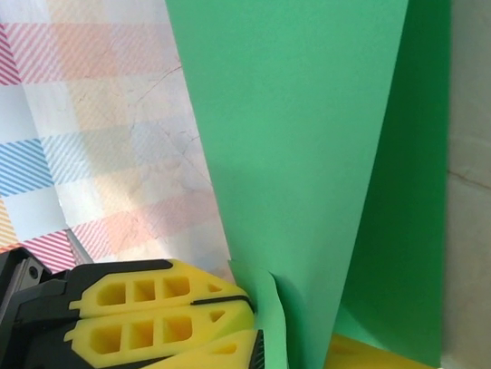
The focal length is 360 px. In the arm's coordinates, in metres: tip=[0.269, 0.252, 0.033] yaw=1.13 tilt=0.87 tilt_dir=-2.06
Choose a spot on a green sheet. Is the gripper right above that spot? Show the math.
Green sheet: at (289, 73)
Going straight down, the gripper lands at: (343, 309)
Offset right in the image ≈ -0.020 m
Offset up in the image ≈ 0.065 m
Image right, in the arm's axes = (cos(yaw), sin(yaw)) = (cos(1.13), sin(1.13)) = (0.427, 0.904)
Image up, in the arm's axes = (-sin(yaw), cos(yaw)) = (-0.904, 0.427)
Move = offset right × image right + offset up × image up = -0.020 × (0.427, 0.904) + 0.065 × (-0.904, 0.427) = (-0.067, 0.010) m
New position = tip + move = (0.269, 0.252) + (-0.067, 0.010) = (0.202, 0.262) m
Distance to move = √((-0.067)² + 0.010²) = 0.068 m
Lined up (within 0.02 m)? 0.068 ≥ 0.02, so no
